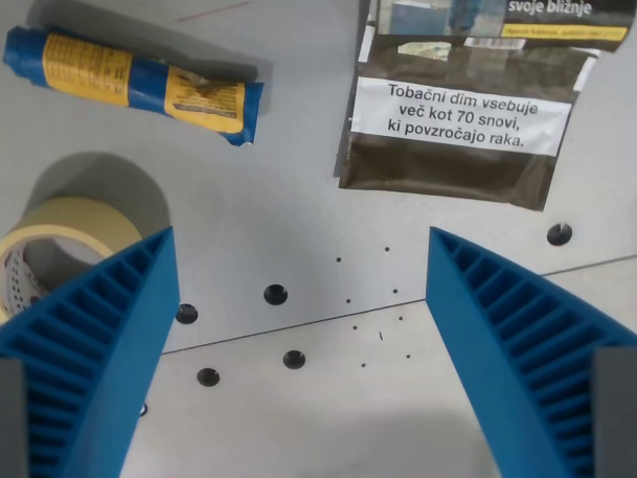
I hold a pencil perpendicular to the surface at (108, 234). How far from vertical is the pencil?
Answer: Roughly 90°
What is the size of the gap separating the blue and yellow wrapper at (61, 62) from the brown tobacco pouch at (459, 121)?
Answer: Roughly 5.9 cm
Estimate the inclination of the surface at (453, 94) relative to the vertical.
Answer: Roughly 85°
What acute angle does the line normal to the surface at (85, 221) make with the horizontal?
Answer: Roughly 0°
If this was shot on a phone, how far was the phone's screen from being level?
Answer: Roughly 25°
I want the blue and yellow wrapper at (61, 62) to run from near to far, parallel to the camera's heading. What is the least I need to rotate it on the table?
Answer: Roughly 70°
